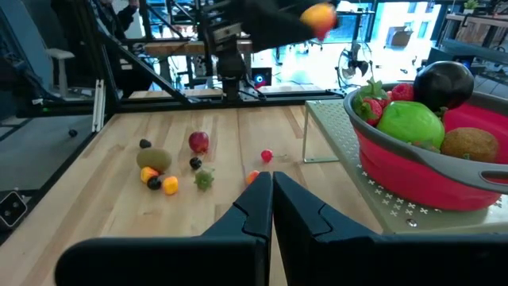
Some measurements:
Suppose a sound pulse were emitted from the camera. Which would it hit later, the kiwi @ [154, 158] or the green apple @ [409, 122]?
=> The kiwi.
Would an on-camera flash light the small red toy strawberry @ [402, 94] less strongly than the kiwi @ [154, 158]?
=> No.
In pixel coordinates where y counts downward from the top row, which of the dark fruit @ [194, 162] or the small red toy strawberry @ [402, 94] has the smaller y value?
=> The small red toy strawberry.
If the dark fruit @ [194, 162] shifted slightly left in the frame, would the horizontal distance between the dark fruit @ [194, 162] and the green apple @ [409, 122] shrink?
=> No.
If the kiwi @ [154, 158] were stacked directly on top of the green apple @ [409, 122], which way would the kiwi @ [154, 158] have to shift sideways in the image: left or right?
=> Right.
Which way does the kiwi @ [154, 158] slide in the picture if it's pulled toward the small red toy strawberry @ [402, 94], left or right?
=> Right.
